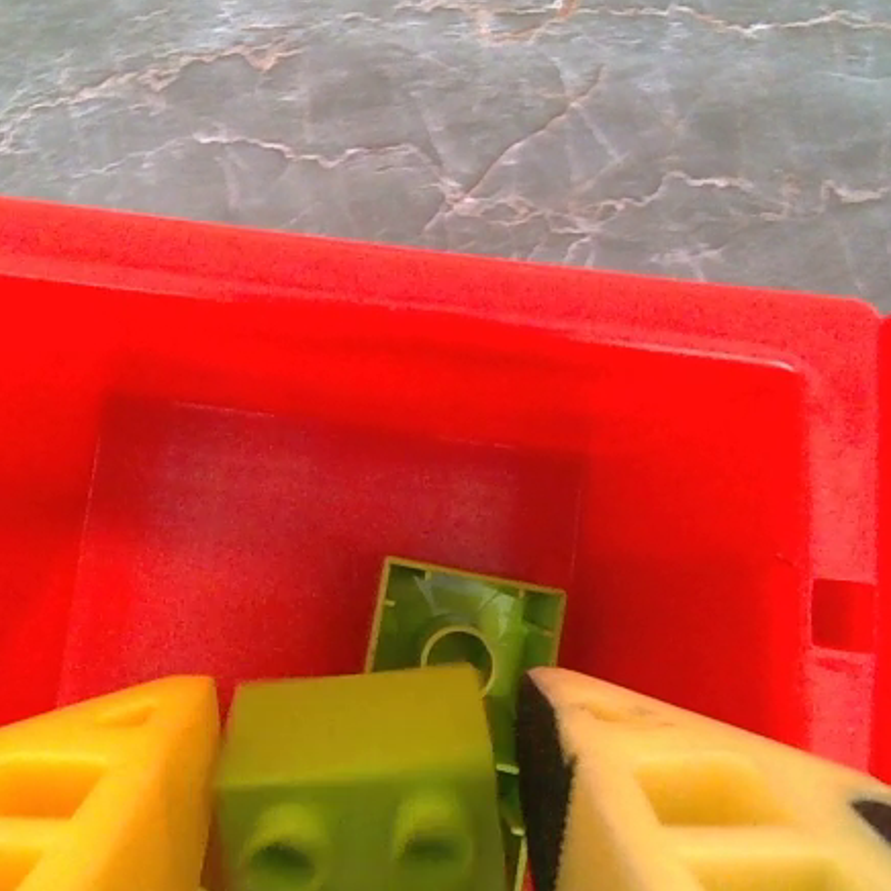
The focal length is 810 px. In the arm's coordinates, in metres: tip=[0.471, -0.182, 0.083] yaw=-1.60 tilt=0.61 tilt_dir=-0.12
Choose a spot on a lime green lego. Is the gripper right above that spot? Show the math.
Lime green lego: at (352, 783)
Where the gripper would land: (355, 716)
Offset right in the picture: about -0.001 m
Offset up in the picture: about -0.003 m
Picture right, in the arm's axes = (cos(yaw), sin(yaw)) = (cos(-1.60), sin(-1.60)) = (-0.029, -1.000)
Picture up, in the arm's axes = (-sin(yaw), cos(yaw)) = (1.000, -0.029)
Move = offset right * picture right + offset up * picture up = -0.001 * (-0.029, -1.000) + (-0.003) * (1.000, -0.029) = (-0.003, 0.001) m
Target = tip + move = (0.471, -0.182) + (-0.003, 0.001) = (0.468, -0.181) m
Length of the move = sqrt((-0.003)^2 + 0.001^2) = 0.003 m
Lined up (within 0.02 m)? 0.003 < 0.02, so yes
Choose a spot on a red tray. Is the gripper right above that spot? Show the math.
Red tray: at (95, 452)
Where the gripper would land: (355, 716)
Offset right in the picture: about -0.048 m
Offset up in the picture: about 0.039 m
Picture right, in the arm's axes = (cos(yaw), sin(yaw)) = (cos(-1.60), sin(-1.60)) = (-0.029, -1.000)
Picture up, in the arm's axes = (-sin(yaw), cos(yaw)) = (1.000, -0.029)
Move = offset right * picture right + offset up * picture up = -0.048 * (-0.029, -1.000) + 0.039 * (1.000, -0.029) = (0.040, 0.047) m
Target = tip + move = (0.471, -0.182) + (0.040, 0.047) = (0.511, -0.135) m
Length of the move = sqrt(0.040^2 + 0.047^2) = 0.062 m
Lined up (within 0.02 m)? 0.062 >= 0.02, so no
